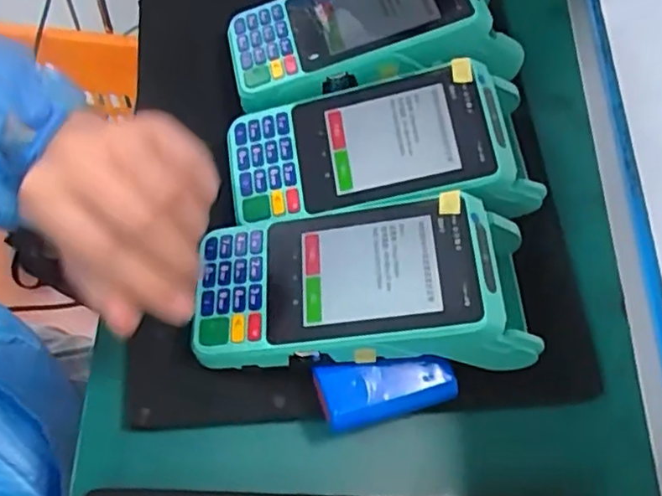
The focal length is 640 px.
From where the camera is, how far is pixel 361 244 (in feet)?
1.051

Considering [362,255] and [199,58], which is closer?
[362,255]

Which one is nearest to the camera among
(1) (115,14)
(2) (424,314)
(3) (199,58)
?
(2) (424,314)

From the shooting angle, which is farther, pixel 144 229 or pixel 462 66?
pixel 462 66

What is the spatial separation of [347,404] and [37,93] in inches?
8.70

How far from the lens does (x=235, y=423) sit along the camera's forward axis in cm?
32.9

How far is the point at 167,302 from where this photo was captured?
267 millimetres

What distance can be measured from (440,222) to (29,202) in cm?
18.6

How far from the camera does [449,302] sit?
0.297m

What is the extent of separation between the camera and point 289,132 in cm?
35.8

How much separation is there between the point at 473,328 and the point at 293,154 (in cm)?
13.7

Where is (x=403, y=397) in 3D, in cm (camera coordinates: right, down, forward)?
(3.6, 7.4, 32.1)

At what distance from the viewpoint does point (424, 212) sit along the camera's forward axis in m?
0.322

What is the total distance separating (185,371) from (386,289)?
11.4cm

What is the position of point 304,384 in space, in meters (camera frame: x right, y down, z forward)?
(-0.014, 0.070, 0.326)

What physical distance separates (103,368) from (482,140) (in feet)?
0.745

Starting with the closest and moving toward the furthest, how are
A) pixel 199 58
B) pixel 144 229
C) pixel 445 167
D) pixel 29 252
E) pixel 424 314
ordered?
pixel 144 229 → pixel 424 314 → pixel 445 167 → pixel 199 58 → pixel 29 252

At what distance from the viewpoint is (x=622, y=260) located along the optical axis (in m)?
0.404

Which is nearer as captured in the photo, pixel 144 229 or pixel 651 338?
pixel 144 229

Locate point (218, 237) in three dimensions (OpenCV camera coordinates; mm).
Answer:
(-60, -6, 338)

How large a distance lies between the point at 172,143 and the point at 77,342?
31.8 centimetres

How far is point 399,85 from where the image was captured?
353 millimetres

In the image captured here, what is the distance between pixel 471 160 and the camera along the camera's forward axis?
0.333 meters
